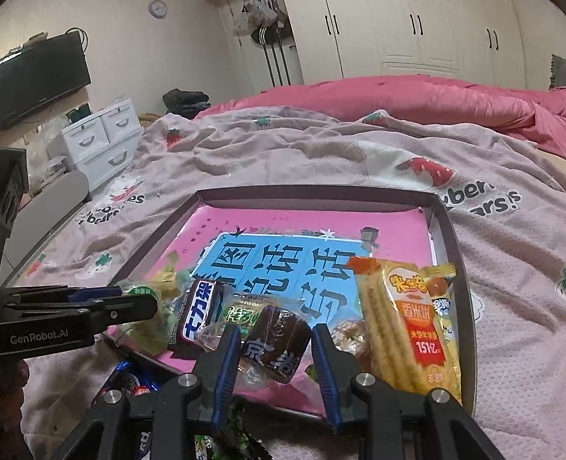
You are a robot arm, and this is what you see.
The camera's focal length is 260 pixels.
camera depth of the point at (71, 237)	38.8 cm.
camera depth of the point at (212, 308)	17.9 cm.
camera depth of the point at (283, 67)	278.0 cm.
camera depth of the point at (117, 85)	143.1 cm.
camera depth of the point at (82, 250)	34.0 cm.
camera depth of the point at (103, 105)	134.8 cm.
